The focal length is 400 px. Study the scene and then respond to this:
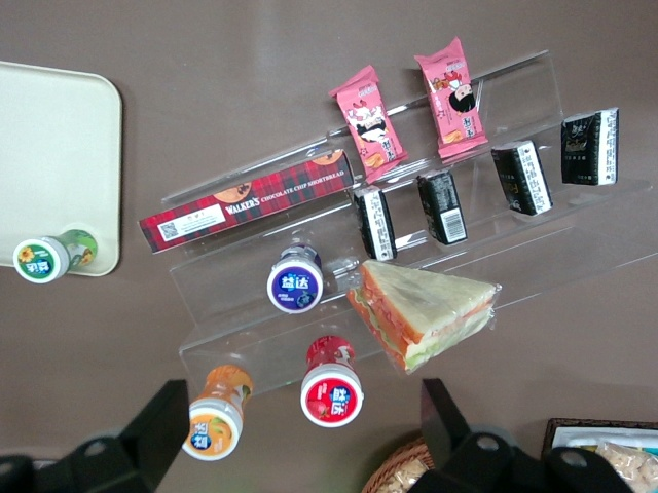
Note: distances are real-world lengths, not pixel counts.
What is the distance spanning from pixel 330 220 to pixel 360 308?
7.23 inches

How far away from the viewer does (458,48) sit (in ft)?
1.470

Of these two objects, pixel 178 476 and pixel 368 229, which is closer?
pixel 368 229

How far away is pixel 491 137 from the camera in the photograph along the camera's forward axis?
52.6cm

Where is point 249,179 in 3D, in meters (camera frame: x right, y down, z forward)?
(-0.112, -0.091, 0.527)

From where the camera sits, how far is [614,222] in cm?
55.2

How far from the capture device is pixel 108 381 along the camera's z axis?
0.594 metres

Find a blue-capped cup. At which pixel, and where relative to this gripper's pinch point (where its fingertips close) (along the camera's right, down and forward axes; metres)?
(295, 286), offset (-0.028, -0.015, 0.234)

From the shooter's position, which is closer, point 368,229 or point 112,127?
point 368,229

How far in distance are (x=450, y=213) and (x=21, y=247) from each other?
49.4 cm

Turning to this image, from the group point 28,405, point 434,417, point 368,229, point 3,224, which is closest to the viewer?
point 434,417

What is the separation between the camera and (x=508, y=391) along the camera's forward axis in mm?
606

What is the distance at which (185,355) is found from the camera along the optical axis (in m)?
0.427

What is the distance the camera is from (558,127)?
1.596ft

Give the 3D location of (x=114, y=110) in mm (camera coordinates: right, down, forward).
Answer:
(-285, -178, 510)

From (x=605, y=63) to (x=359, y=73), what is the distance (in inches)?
12.87

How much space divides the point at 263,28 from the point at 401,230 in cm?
31.6

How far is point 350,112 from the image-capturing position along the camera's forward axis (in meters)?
0.454
